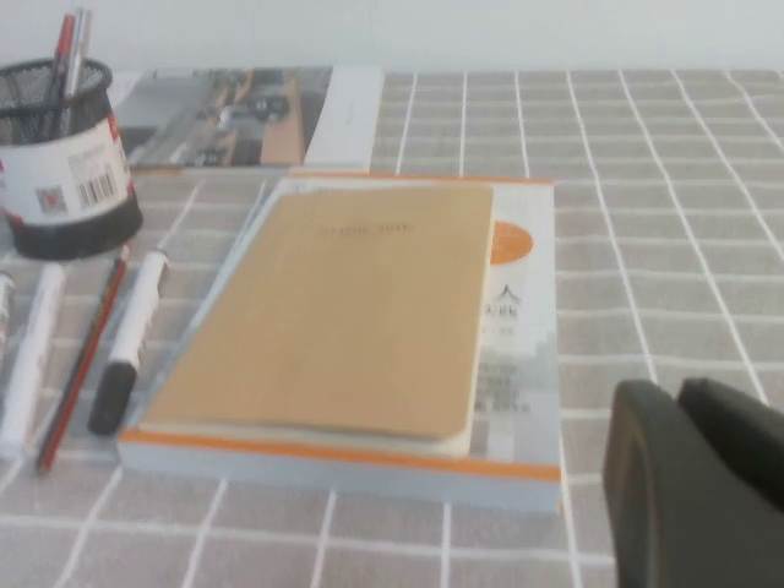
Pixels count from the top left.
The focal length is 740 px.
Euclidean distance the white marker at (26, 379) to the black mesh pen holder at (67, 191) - 13 centimetres
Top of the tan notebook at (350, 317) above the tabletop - 3 centimetres
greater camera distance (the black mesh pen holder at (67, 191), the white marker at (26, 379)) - the black mesh pen holder
